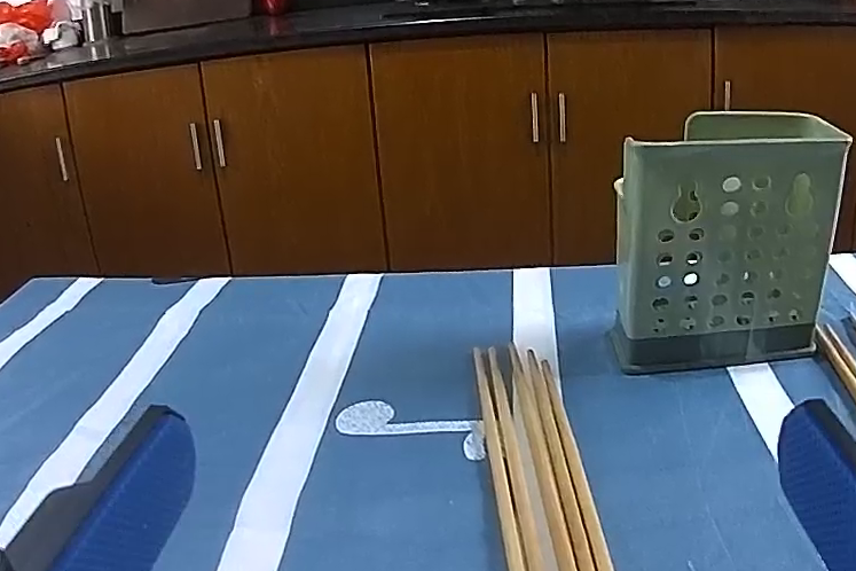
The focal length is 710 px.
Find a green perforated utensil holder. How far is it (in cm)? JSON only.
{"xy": [724, 211], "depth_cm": 37.3}
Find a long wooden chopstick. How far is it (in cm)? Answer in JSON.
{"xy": [527, 382], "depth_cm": 39.9}
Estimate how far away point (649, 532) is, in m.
0.284
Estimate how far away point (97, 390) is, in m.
0.398
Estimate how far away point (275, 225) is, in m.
1.564
